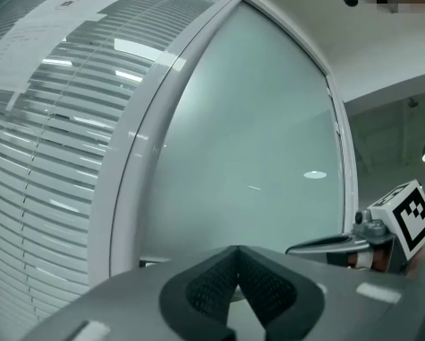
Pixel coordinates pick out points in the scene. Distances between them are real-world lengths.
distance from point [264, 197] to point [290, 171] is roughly 13 cm
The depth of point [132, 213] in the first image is 17 cm.
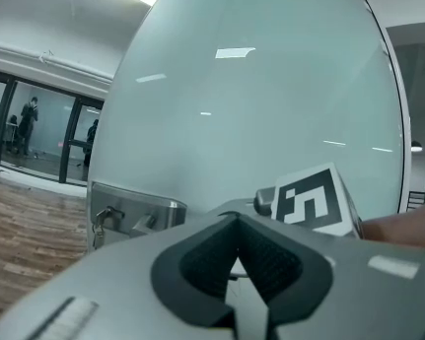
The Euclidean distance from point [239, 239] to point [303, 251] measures 6 cm.
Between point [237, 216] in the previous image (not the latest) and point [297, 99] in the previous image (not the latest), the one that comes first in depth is point [237, 216] in the previous image (not the latest).
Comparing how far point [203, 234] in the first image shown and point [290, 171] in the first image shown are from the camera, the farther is point [290, 171] in the first image shown.
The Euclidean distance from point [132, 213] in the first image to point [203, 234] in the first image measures 13 cm.
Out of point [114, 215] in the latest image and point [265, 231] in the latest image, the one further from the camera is point [114, 215] in the latest image.
